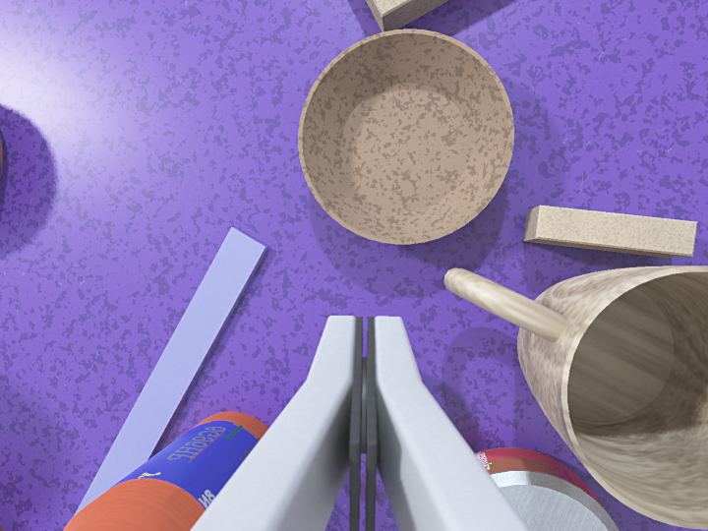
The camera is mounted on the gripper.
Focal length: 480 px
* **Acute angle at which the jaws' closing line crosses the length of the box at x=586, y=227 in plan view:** 6 deg
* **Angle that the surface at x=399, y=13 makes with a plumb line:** 1 deg
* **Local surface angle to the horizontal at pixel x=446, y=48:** 58 deg
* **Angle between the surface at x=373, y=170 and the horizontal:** 0 deg
